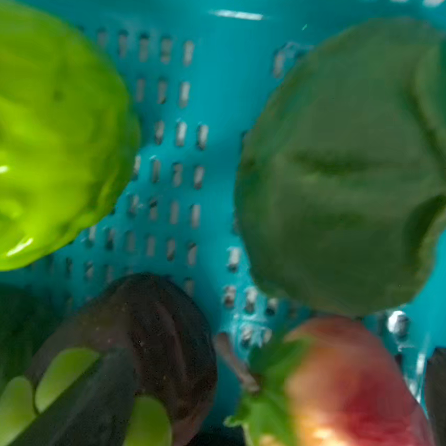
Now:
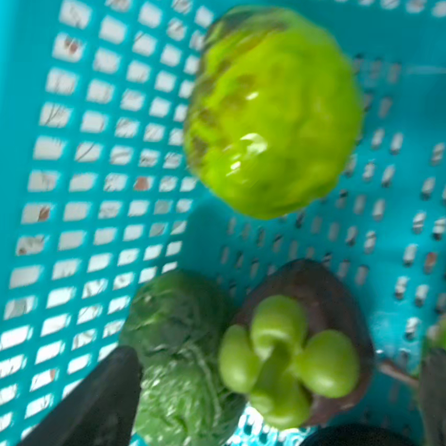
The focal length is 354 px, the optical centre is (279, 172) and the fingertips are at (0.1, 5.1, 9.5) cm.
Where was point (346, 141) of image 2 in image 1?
[89, 163]
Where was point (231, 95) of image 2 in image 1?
out of view
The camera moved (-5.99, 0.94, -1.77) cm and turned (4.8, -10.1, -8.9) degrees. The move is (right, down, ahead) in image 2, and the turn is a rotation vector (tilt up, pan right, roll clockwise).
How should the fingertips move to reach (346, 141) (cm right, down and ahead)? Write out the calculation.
Match in image 1: (89, 163)
Lens distortion: small
Corrected for the turn = (89, 163) rotated by (-4.8, 10.1, 8.9) degrees = (164, 170)
Shift in x = 164 - 346 = -182 px
Pixels from centre = 164 - 279 = -115 px
Depth = (focal length * move right - pixels from centre * move ahead) / shift = (354 * (-5.99) - (-115) * (-1.77)) / (-182) = (-2120.46 - 203.55) / (-182) = -2324.01 / (-182) = 12.8 cm
Right of the camera = (x - centre x) * depth / focal length = (346 - 279) * 12.8 / 354 = 2.4 cm
Down from the camera = (y - centre y) * depth / focal length = (141 - 172) * 12.8 / 354 = -1.1 cm
Offset = (right, down, depth) - fingertips = (2.4, -1.1, 12.8) - (0.1, 5.1, 9.5) = (2.3, -6.2, 3.3) cm
Between the fingers? no
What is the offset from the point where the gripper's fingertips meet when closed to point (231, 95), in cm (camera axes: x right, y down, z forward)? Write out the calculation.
Match in image 1: out of view, so can't triangulate
Depth ~ 11.5 cm
Right of the camera ~ -1.6 cm
Down from the camera ~ -2.3 cm
Offset = (right, down, depth) - fingertips = (-1.6, -2.3, 11.5) - (0.1, 5.1, 9.5) = (-1.7, -7.4, 2.0) cm
Between the fingers? no
